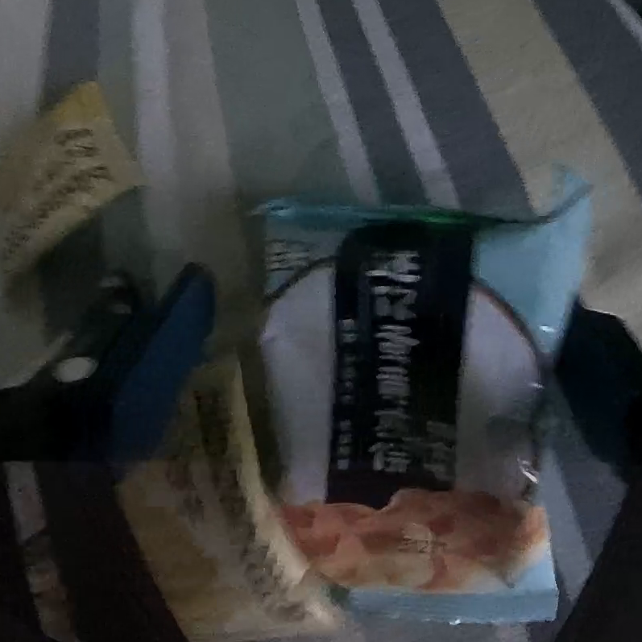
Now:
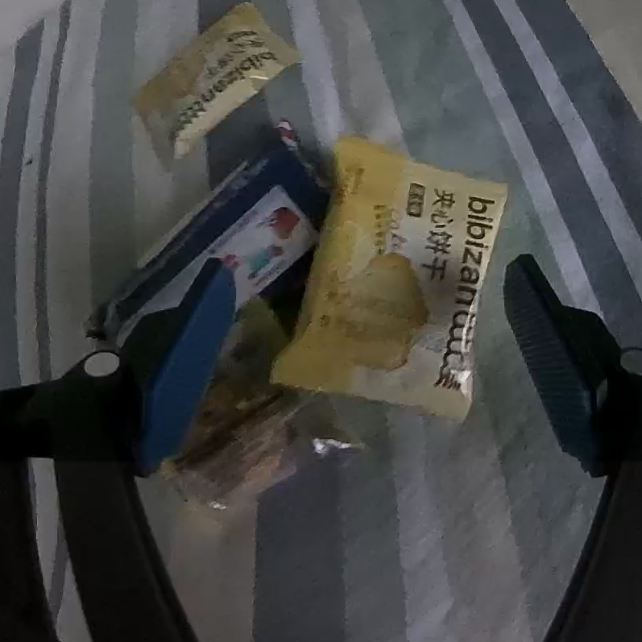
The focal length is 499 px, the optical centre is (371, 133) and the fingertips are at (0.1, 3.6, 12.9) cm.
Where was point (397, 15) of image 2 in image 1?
[265, 126]
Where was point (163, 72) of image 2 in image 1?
out of view
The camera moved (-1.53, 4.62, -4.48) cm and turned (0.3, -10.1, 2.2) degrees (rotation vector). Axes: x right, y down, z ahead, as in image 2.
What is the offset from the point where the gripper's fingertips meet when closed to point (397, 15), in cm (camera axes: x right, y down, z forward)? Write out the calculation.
In image 1: (265, 126)
Lens distortion: small
With the camera's turn undone = (265, 126) rotated by (-0.3, 10.1, -2.2) degrees = (354, 131)
Parallax in y = 131 − 15 = 116 px
Pixels from centre = 131 − 133 = -2 px
Depth = (focal length × move down − pixels from centre × move ahead) ÷ parallax = (499 × 4.62 − (-2) × (-4.48)) ÷ 116 = (2305.38 − 8.96) ÷ 116 = 2296.42 ÷ 116 = 19.8 cm
Right of the camera = (x − centre x) × depth ÷ focal length = (397 − 371) × 19.8 ÷ 499 = 1.0 cm
Down from the camera = (y − centre y) × depth ÷ focal length = (15 − 133) × 19.8 ÷ 499 = -4.7 cm
From the fingertips = (right, down, depth) − fingertips = (1.0, -4.7, 19.8) − (0.1, 3.6, 12.9) = (0.9, -8.3, 6.9) cm
Is that point where the fingertips would close? no
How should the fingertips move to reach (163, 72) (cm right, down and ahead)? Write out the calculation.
In image 1: out of view, so can't triangulate
Depth ≈ 21.5 cm
Right of the camera ≈ -9.7 cm
Down from the camera ≈ -2.8 cm
From the fingertips = (right, down, depth) − fingertips = (-9.7, -2.8, 21.5) − (0.1, 3.6, 12.9) = (-9.8, -6.4, 8.6) cm
Is that point where the fingertips would close? no
